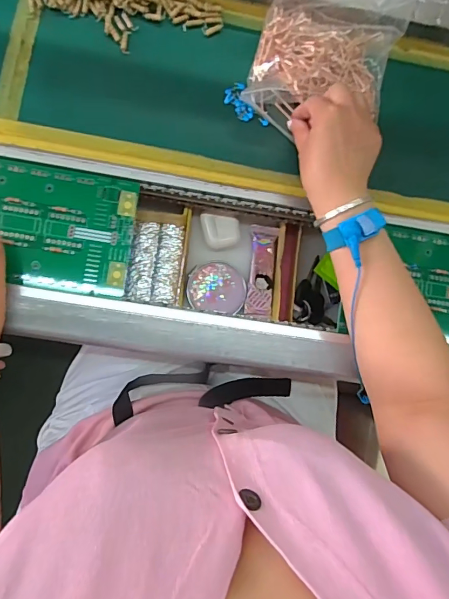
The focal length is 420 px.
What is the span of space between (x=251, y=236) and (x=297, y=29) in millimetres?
216

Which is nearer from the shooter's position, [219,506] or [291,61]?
[219,506]

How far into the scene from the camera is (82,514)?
235 mm

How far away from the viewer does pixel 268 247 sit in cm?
51.6

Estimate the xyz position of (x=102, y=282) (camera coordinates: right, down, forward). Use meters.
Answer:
(-0.123, -0.017, 0.424)

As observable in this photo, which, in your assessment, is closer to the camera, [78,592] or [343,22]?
[78,592]

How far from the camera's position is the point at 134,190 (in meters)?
0.434

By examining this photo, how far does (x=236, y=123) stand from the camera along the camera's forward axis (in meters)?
0.450

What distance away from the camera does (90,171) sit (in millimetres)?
430

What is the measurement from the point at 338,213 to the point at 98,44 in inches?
11.69

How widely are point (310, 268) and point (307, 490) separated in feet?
1.026

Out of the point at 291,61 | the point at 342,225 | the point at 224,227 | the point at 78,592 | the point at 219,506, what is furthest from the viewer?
the point at 224,227

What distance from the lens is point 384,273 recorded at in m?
0.382

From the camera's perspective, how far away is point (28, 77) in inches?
16.61

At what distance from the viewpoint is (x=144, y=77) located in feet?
1.441

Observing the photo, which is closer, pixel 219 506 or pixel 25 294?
pixel 219 506

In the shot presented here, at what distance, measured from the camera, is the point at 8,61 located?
1.381 feet

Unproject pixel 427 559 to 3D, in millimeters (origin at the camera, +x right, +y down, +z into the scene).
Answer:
(106, 137, 219)

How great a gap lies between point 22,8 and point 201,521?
498 mm

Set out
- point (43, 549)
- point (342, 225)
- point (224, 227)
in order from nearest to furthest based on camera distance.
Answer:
1. point (43, 549)
2. point (342, 225)
3. point (224, 227)

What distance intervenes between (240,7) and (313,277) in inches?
11.93

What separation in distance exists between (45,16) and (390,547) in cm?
53.7

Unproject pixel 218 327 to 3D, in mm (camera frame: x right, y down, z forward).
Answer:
(-6, 29, 424)
